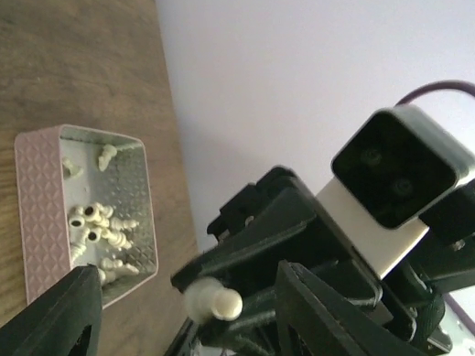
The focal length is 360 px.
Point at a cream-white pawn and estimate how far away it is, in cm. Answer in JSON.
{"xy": [208, 299], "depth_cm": 11.8}
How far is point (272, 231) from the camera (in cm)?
15.2
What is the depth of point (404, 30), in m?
0.665
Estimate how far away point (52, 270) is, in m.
0.301
